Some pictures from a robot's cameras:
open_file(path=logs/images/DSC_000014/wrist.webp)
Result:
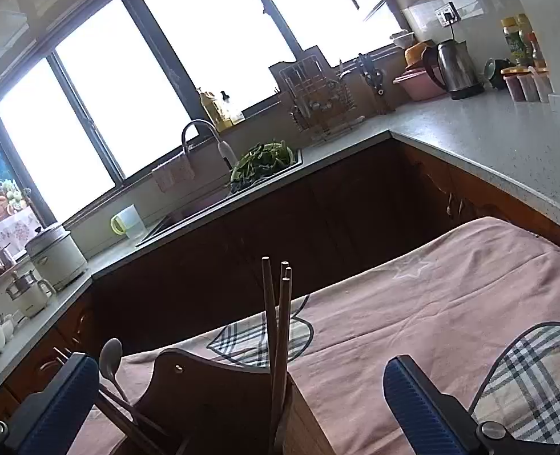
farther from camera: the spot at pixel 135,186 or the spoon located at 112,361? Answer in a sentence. Of the spot at pixel 135,186 and the spoon located at 112,361, the one with the larger depth is the spot at pixel 135,186.
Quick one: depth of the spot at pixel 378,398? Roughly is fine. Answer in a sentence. As far as I can tell, the spot at pixel 378,398 is 0.3 meters from the camera.
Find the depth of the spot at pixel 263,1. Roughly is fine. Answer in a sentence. The spot at pixel 263,1 appears at a camera distance of 1.7 meters.
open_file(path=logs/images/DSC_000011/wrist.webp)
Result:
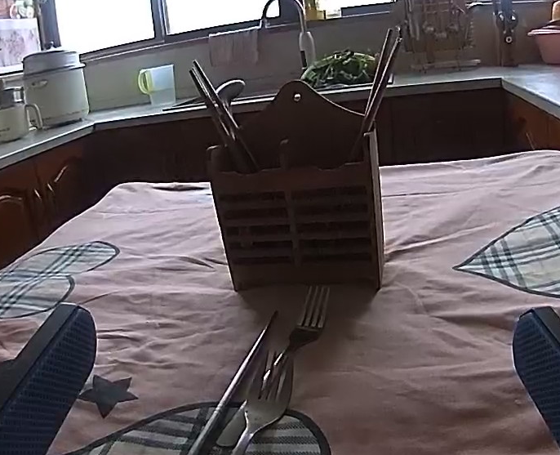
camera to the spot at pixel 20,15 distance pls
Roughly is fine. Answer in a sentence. The estimated depth of the spot at pixel 20,15 from the camera is 2.2 meters.
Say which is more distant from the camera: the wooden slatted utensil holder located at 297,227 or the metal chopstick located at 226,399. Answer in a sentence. In this photo, of the wooden slatted utensil holder located at 297,227 and the metal chopstick located at 226,399, the more distant one is the wooden slatted utensil holder.
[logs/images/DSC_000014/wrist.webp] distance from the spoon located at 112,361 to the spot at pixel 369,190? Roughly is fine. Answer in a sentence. The distance of the spoon located at 112,361 from the spot at pixel 369,190 is about 1.1 meters.
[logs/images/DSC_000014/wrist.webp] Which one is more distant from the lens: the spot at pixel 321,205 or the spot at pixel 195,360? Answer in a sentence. Looking at the spot at pixel 321,205 and the spot at pixel 195,360, the one further back is the spot at pixel 321,205.
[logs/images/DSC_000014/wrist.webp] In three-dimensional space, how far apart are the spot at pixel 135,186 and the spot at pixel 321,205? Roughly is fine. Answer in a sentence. In the real scene, the spot at pixel 135,186 and the spot at pixel 321,205 are separated by 1.1 meters, point to point.
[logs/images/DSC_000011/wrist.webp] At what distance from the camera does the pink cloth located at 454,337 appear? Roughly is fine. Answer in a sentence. The pink cloth located at 454,337 lies at roughly 0.3 meters from the camera.
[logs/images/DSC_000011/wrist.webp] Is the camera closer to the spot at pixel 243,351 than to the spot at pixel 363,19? yes
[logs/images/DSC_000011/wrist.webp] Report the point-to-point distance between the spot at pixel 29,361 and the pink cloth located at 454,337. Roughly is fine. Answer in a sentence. In the real scene, the spot at pixel 29,361 and the pink cloth located at 454,337 are separated by 0.3 meters, point to point.
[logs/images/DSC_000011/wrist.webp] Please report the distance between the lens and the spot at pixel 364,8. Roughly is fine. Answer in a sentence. The spot at pixel 364,8 lies at roughly 2.0 meters from the camera.
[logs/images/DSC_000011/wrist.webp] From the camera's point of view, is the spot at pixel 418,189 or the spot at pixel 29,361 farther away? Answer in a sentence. Depth comparison of the spot at pixel 29,361 and the spot at pixel 418,189: the farther is the spot at pixel 418,189.
